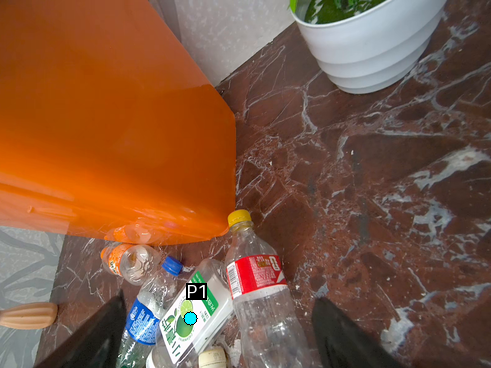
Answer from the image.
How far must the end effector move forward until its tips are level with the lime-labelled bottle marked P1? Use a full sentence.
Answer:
Moving straight along its axis, the tool tip reaches the level of the lime-labelled bottle marked P1 after 0.103 meters.
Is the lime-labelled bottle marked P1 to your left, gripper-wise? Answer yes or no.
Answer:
Yes.
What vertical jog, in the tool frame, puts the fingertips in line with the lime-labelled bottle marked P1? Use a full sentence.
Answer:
In the wrist camera image, the vertical offset of the lime-labelled bottle marked P1 from the gripper's pointing line is 0.167 meters down.
